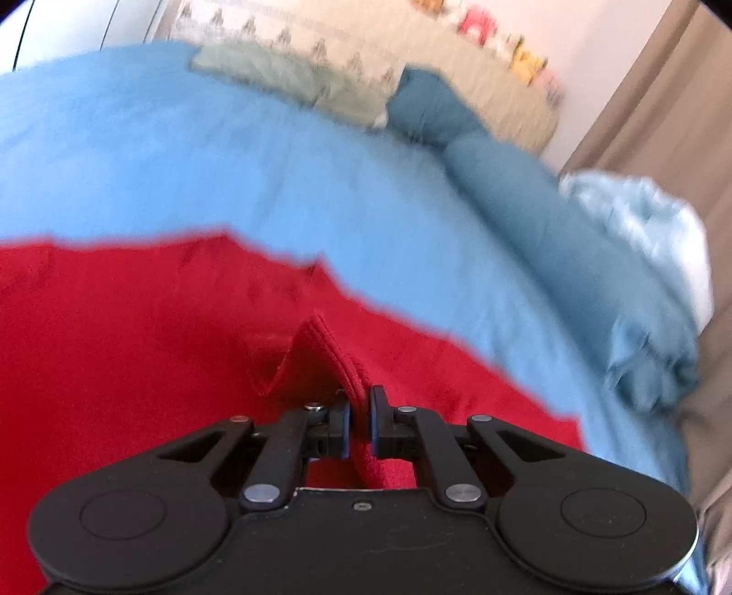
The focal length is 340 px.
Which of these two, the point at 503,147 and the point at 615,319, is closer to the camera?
the point at 615,319

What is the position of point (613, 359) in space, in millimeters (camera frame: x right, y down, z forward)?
(369, 58, 402)

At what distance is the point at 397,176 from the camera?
66.7 cm

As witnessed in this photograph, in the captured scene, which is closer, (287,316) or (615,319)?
(287,316)

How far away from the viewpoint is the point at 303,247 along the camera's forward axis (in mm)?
313

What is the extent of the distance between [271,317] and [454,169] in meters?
0.877

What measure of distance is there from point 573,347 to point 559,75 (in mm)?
1622

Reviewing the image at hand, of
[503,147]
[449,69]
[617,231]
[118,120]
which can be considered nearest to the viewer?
[118,120]

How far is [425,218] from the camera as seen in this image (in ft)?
1.786

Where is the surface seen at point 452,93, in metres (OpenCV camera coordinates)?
(0.360, -0.924, 1.128)

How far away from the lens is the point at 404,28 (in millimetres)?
1014

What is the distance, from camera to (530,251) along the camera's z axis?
1.922 feet

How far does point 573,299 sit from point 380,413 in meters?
0.503

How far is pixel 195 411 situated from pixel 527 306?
0.468 meters

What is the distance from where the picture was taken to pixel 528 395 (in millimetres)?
301

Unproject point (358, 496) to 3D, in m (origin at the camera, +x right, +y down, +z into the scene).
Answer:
(-0.001, 0.035, 0.062)

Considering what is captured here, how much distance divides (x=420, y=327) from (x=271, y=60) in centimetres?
100.8

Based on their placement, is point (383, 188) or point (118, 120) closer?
point (118, 120)

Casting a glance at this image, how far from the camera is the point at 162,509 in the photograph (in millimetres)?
50

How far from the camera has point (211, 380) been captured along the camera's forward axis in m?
0.170

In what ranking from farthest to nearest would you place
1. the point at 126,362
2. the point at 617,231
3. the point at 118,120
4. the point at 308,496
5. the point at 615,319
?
the point at 617,231
the point at 615,319
the point at 118,120
the point at 126,362
the point at 308,496

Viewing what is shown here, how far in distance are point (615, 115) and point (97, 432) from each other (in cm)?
151.2

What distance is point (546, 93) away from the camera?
1.239 m
